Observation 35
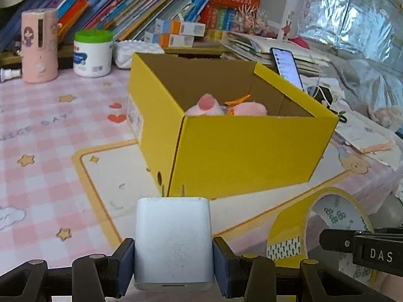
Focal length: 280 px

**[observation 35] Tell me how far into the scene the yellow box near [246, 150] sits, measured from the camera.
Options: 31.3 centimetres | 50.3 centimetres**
31.3 centimetres

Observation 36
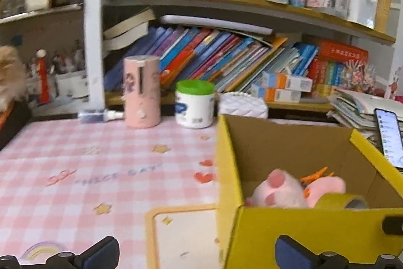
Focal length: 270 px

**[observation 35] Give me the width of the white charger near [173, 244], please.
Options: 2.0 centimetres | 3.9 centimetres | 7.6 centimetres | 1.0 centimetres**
3.9 centimetres

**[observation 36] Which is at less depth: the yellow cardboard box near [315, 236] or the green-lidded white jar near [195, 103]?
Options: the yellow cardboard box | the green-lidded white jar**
the yellow cardboard box

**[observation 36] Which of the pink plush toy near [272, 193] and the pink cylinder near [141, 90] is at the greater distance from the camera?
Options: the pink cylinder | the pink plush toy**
the pink cylinder

